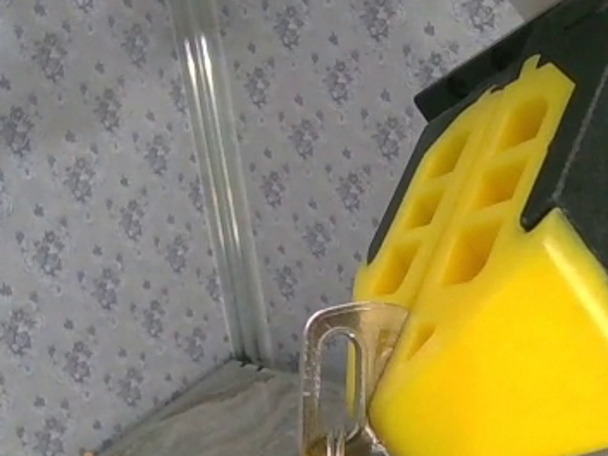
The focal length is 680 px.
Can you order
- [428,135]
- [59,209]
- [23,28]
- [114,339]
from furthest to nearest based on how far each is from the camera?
[114,339], [59,209], [23,28], [428,135]

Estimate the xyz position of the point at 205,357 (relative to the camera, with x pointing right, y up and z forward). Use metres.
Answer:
(-0.134, -0.177, 0.922)

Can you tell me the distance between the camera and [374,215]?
0.801m

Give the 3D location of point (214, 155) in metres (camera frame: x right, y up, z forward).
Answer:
(-0.116, 0.093, 0.886)

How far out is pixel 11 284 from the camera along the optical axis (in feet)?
2.248

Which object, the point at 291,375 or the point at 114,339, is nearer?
the point at 114,339

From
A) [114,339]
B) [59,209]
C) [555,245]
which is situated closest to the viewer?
[555,245]

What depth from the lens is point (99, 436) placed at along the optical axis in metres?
0.782

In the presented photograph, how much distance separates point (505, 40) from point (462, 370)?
0.251ft

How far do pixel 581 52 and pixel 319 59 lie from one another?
2.294 feet

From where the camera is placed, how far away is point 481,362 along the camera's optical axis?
0.087 m

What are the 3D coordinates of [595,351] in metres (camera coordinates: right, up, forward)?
(0.037, -0.016, 0.084)

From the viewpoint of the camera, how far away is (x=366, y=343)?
0.099m

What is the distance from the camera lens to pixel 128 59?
0.785 m

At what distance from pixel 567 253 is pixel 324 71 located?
28.35 inches

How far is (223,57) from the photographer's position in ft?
2.803

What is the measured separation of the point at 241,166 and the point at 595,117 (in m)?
0.817

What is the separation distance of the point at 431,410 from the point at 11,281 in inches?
26.48

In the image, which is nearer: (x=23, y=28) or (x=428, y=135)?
(x=428, y=135)

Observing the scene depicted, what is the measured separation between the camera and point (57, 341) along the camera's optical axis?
73.1cm

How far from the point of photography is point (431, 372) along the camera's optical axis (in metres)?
0.089

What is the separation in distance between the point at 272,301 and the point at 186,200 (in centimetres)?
18.7

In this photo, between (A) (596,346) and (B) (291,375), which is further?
(B) (291,375)
